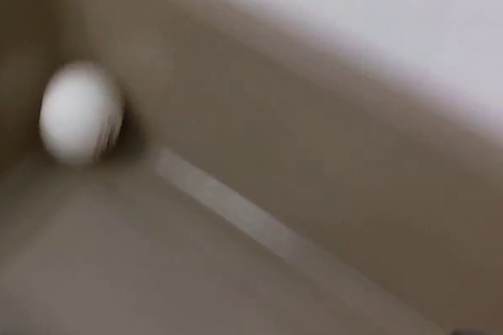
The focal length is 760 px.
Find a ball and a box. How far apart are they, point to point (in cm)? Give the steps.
Ball: at (84, 99), depth ≈ 34.0 cm
Box: at (240, 275), depth ≈ 31.2 cm
Offset in the image plane ≈ 10.3 cm
Depth offset = 34.0 − 31.2 = 2.8 cm
Straight-line distance = √(offset in the image plane² + depth offset²) = √(10.3² + 2.8²) = 10.7 cm
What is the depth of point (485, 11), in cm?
24.7
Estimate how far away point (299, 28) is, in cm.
29.9
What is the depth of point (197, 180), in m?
0.341
